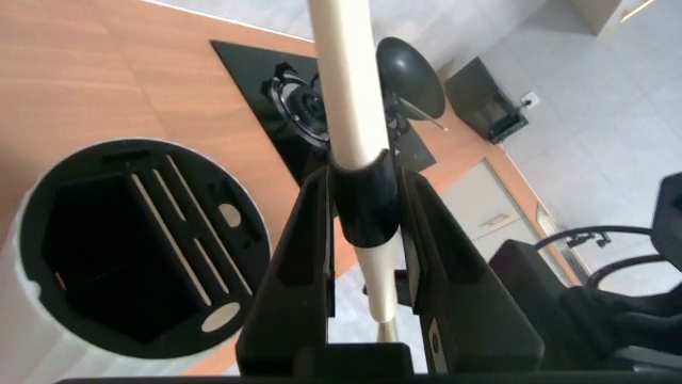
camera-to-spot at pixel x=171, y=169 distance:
9.3 inches
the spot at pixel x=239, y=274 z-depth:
9.0 inches
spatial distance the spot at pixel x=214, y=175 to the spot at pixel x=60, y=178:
3.7 inches
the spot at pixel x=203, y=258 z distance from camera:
8.7 inches
